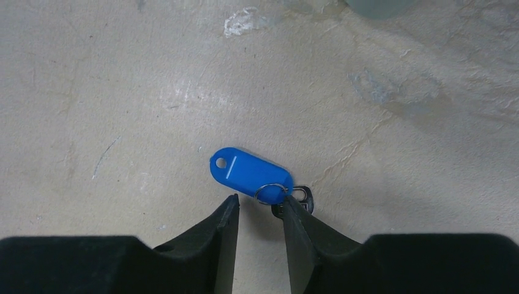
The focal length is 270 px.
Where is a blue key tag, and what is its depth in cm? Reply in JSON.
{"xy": [242, 171], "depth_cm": 15.0}
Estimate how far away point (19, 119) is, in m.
0.175
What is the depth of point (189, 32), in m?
0.153
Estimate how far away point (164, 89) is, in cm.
15.9
